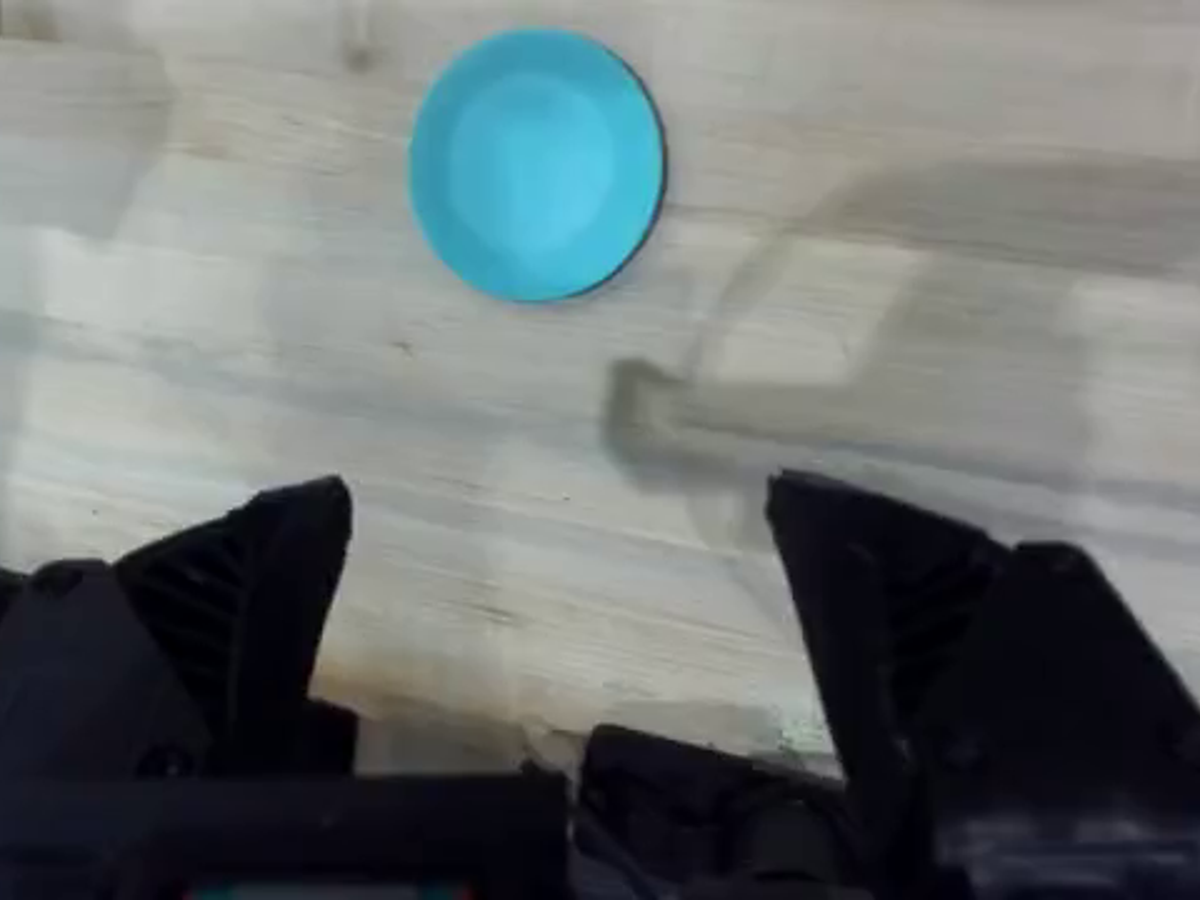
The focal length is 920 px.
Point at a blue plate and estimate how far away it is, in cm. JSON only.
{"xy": [538, 141], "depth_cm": 39.7}
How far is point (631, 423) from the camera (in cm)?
41.7
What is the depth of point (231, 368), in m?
0.46
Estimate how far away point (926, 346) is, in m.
0.38
